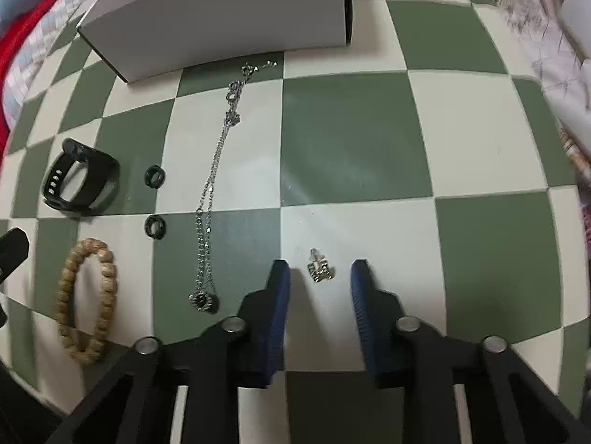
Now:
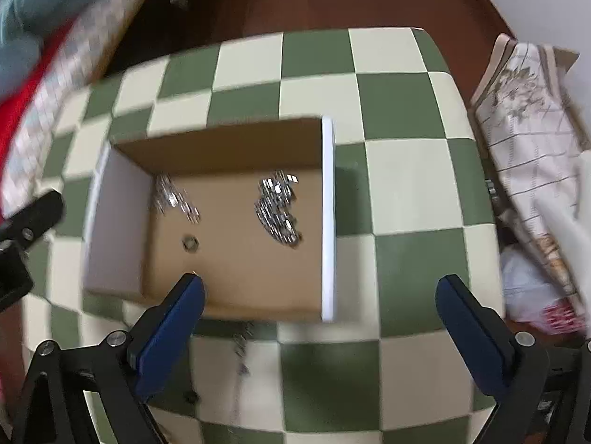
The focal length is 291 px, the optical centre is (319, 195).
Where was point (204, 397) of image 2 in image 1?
[171, 171]
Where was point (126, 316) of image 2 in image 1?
[106, 109]
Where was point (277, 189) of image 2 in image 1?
out of view
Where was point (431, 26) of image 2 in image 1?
out of view
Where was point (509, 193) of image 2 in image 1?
hidden
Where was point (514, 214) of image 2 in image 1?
hidden
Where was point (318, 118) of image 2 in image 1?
out of view
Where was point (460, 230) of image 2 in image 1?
[470, 4]
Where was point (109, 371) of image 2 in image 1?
on the gripper
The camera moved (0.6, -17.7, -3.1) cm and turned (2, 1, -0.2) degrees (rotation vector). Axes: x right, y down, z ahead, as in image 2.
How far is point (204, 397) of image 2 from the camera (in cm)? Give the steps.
Same point in image 1: (171, 171)
Lens distortion: too large to triangulate
Depth ≈ 18.4 cm
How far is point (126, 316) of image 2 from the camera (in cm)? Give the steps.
Same point in image 1: (106, 109)
Lens distortion: too large to triangulate
Depth ≈ 21.0 cm
